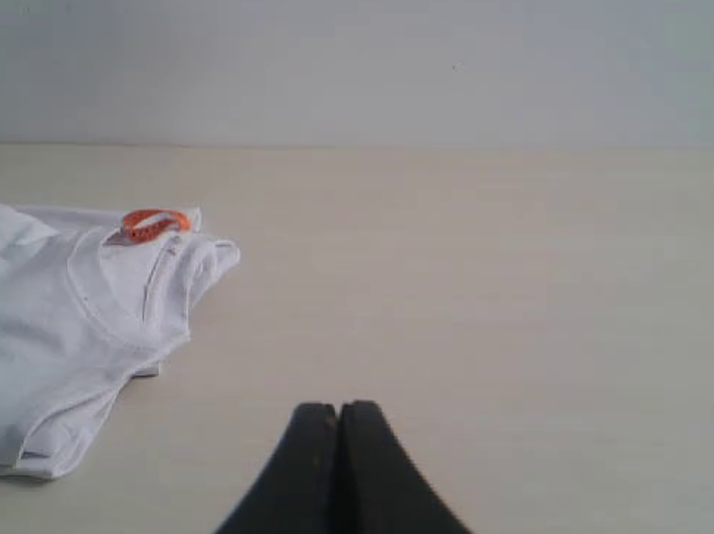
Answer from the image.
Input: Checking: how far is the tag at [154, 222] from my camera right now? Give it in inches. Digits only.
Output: 18.5
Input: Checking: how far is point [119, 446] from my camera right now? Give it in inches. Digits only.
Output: 14.5
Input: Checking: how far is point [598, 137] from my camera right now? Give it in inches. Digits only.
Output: 27.2
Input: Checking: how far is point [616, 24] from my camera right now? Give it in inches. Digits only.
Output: 24.4
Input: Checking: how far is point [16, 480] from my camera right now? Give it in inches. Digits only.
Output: 13.6
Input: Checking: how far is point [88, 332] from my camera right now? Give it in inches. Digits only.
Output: 15.6
